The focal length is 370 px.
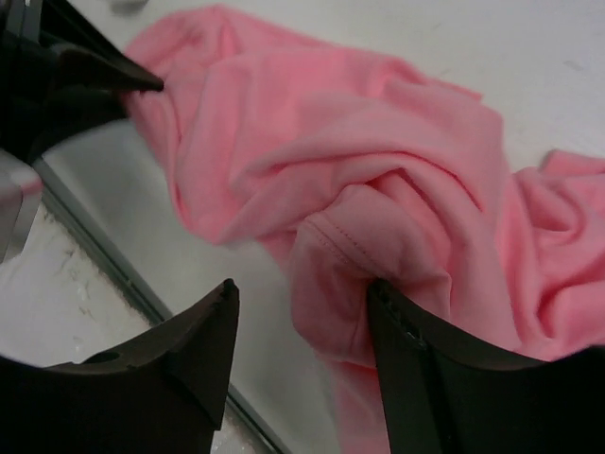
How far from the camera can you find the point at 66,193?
11.07 inches

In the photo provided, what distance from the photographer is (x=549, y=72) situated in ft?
0.65

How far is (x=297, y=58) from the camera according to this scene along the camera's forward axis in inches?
8.12

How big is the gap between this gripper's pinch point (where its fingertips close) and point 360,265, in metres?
0.03

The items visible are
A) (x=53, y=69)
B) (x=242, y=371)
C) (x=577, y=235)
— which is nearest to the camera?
(x=53, y=69)

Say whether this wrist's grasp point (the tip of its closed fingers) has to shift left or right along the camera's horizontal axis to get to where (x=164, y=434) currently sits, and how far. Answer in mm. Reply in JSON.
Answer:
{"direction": "left", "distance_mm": 25}

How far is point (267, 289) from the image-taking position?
231 millimetres

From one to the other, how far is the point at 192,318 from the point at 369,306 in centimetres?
7.0

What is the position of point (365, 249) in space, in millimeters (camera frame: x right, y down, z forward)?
(24, 7, 143)

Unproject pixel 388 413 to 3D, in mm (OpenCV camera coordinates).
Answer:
(27, 56, 113)

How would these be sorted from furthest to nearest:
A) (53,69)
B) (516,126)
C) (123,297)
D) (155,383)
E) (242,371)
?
(123,297)
(242,371)
(516,126)
(53,69)
(155,383)

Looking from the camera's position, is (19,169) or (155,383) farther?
(19,169)

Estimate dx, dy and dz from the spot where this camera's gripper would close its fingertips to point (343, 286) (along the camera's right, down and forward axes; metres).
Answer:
(0.018, -0.001, 0.000)

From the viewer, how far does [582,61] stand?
19.5 cm

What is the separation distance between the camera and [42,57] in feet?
0.46

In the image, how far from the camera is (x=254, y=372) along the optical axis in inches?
8.99

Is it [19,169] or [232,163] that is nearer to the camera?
[19,169]

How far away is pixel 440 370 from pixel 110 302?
0.25 meters

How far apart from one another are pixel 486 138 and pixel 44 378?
18.4 centimetres

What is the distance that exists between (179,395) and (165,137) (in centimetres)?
18.4

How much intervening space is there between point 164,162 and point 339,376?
163 millimetres

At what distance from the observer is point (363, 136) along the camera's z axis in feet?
0.54

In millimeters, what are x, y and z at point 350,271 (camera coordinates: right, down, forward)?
(19, 16, 147)

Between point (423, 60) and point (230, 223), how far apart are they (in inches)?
5.86

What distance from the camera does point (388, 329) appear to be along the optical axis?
112mm

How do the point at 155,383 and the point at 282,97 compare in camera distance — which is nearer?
the point at 155,383

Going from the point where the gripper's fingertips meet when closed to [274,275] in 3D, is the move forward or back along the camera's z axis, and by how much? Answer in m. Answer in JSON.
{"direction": "forward", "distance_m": 0.081}
